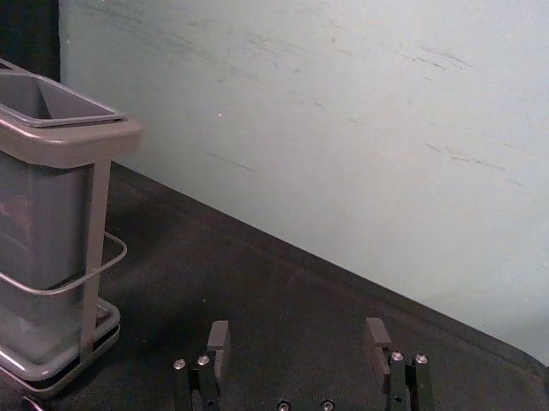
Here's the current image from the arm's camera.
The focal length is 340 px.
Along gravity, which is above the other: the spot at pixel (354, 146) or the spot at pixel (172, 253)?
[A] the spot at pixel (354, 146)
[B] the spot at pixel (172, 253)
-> A
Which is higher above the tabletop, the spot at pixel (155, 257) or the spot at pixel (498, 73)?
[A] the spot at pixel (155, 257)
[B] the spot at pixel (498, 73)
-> B
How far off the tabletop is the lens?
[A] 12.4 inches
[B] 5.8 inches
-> A
